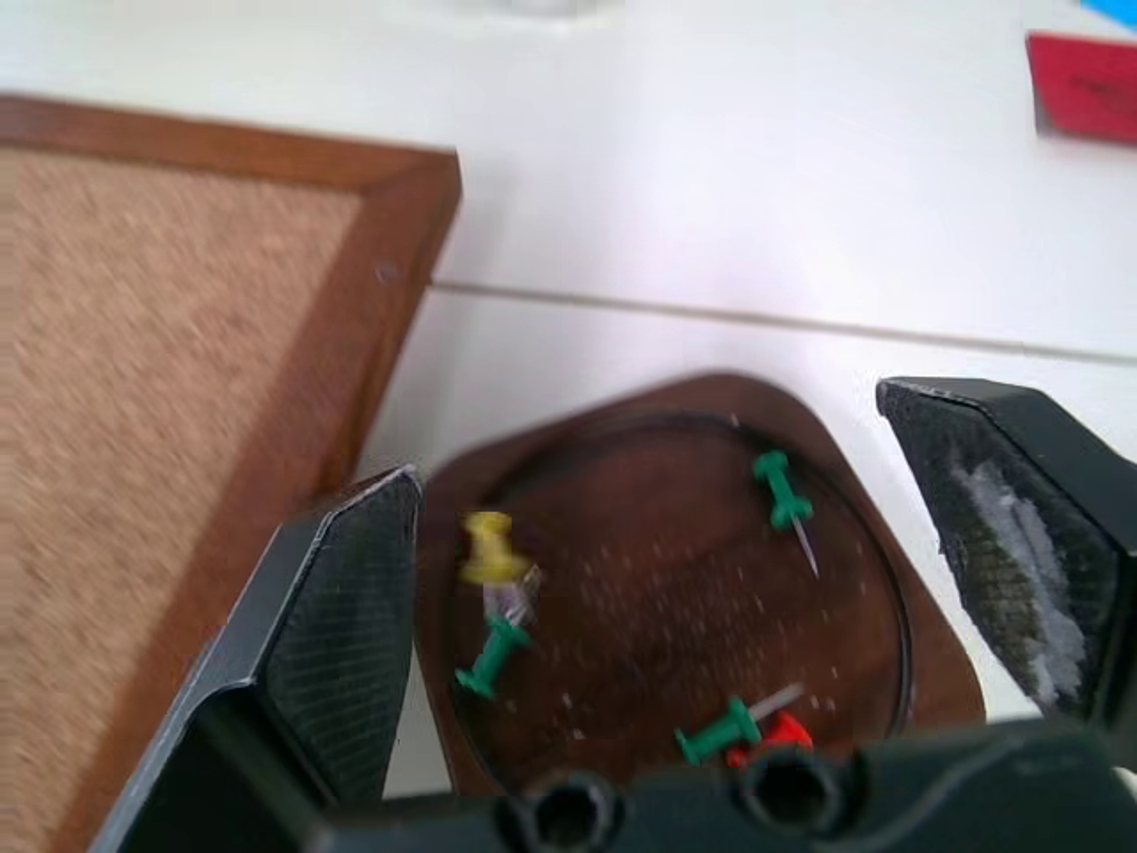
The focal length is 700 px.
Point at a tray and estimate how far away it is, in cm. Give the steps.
Location: (922, 658)
Endpoints: (644, 392), (710, 721)
Apparent size = sqrt((710 - 644)^2 + (721 - 392)^2) = 336 px
Physical size ≈ 7.7 cm
Depth = focal length * physical size / apparent size = 700 * 7.7 / 336 = 16.0 cm
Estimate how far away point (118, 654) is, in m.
0.119
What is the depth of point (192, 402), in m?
0.145
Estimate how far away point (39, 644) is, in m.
0.120
